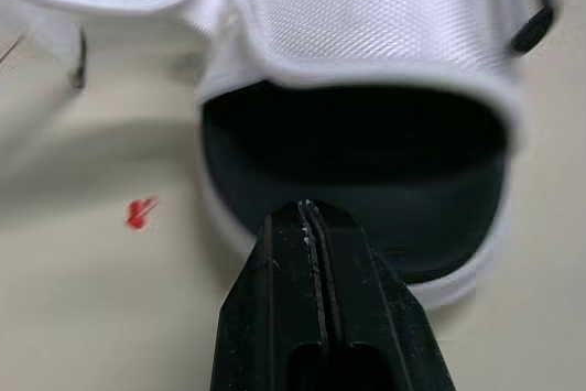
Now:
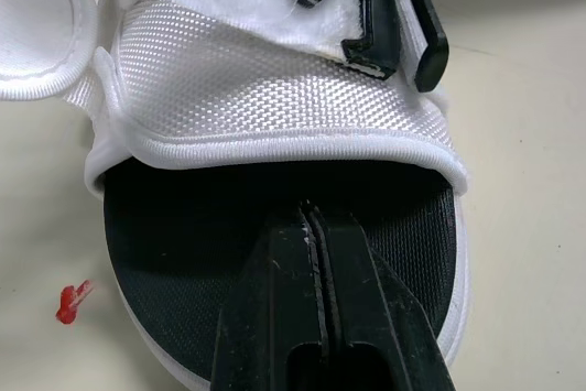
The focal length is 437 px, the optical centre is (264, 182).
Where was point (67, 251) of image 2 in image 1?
[130, 174]
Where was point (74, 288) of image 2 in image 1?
[141, 201]
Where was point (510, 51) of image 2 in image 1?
hidden
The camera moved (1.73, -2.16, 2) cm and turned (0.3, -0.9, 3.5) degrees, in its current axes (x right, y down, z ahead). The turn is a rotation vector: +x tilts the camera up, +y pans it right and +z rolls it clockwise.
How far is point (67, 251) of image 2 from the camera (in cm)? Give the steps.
Same point in image 1: (130, 174)
Lens distortion: small
Without the rotation = (130, 174) rotated by (-0.3, 0.9, -3.5) degrees = (137, 184)
Shift in x = 137 - 67 = 70 px
Pixels from centre = 137 - 264 = -127 px
Depth = (focal length * move right - pixels from centre * move ahead) / shift = (437 * 1.73 - (-127) * 2) / 70 = (756.01 - (-254)) / 70 = 1010.01 / 70 = 14.4 cm
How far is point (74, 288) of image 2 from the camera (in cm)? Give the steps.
Same point in image 1: (141, 201)
Lens distortion: small
Without the rotation = (141, 201) rotated by (-0.3, 0.9, -3.5) degrees = (150, 210)
Shift in y = 210 - 288 = -78 px
Pixels from centre = 210 - 182 = 28 px
Depth = (focal length * move down - pixels from centre * move ahead) / shift = (437 * (-2.16) - 28 * 2) / (-78) = (-943.92 - 56) / (-78) = -999.92 / (-78) = 12.8 cm
